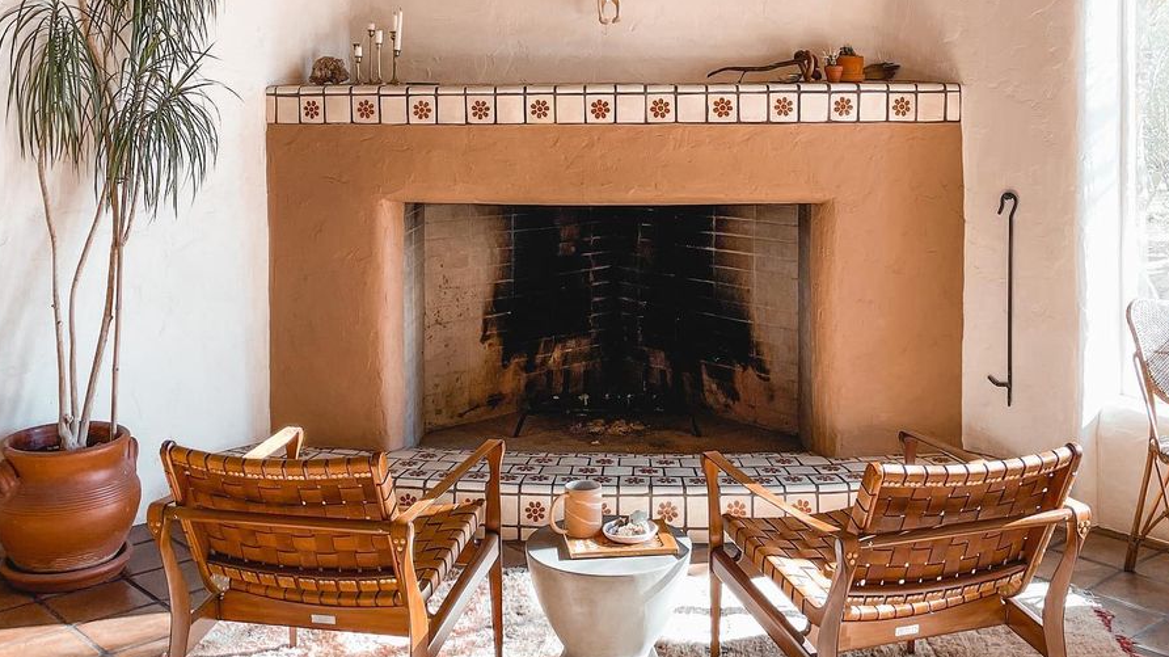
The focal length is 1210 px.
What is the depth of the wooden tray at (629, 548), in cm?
276.6
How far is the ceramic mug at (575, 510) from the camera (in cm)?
284.2
